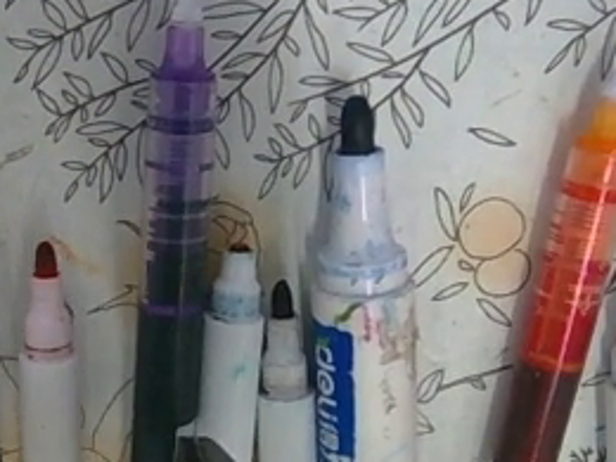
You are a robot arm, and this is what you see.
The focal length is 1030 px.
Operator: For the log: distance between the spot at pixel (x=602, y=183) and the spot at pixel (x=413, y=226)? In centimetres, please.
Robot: 2.6
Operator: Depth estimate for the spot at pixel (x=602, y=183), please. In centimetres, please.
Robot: 15.7
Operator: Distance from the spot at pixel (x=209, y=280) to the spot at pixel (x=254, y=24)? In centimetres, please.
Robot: 3.7
